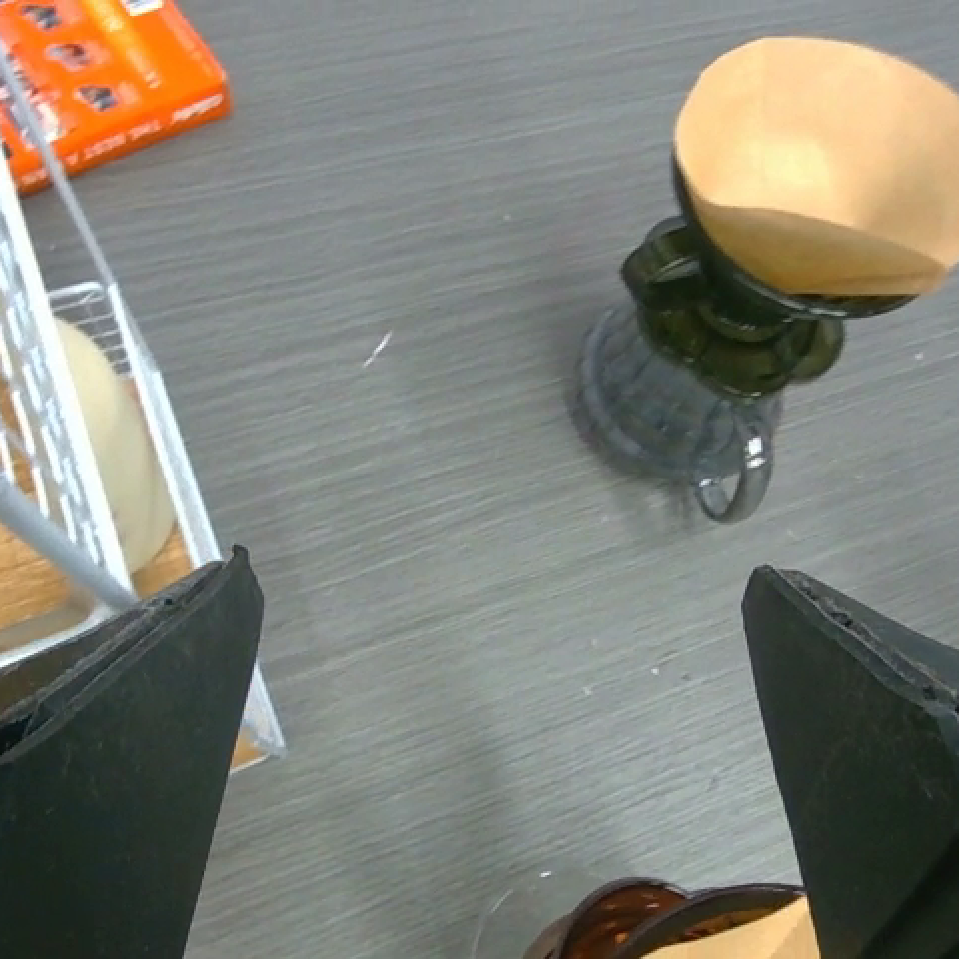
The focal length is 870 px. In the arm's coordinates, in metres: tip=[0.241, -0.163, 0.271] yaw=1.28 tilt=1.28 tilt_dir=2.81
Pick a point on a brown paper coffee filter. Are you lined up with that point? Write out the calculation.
Brown paper coffee filter: at (852, 188)
Spot straight below the gripper: (427, 750)
Error right in the image ≈ 0.144 m
Error up in the image ≈ 0.190 m
Image right, in the arm's axes = (cos(yaw), sin(yaw)) = (cos(1.28), sin(1.28)) = (0.287, 0.958)
Image up, in the arm's axes = (-sin(yaw), cos(yaw)) = (-0.958, 0.287)
Move = error right × image right + error up × image up = 0.144 × (0.287, 0.958) + 0.190 × (-0.958, 0.287) = (-0.141, 0.192) m
Goal = tip + move = (0.241, -0.163) + (-0.141, 0.192) = (0.100, 0.029) m
Distance to move = √((-0.141)² + 0.192²) = 0.238 m
Lined up (within 0.02 m)? 0.238 ≥ 0.02, so no
